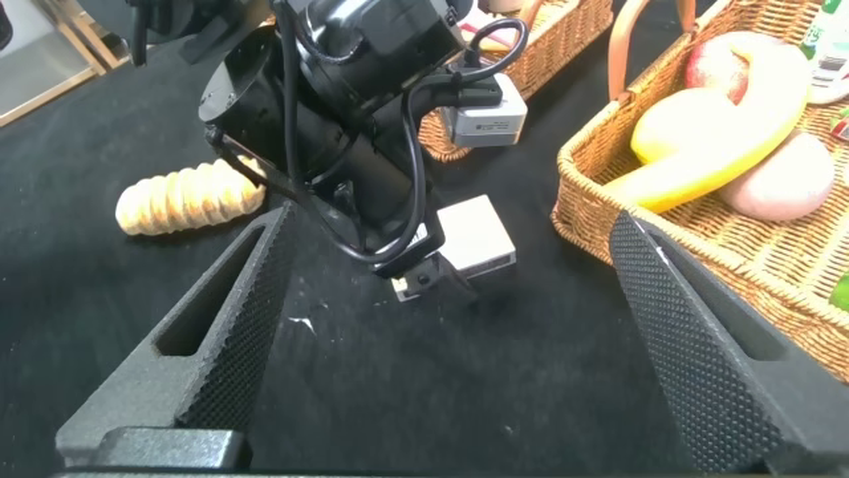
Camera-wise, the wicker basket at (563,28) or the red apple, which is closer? The red apple
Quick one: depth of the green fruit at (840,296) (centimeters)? 24.0 cm
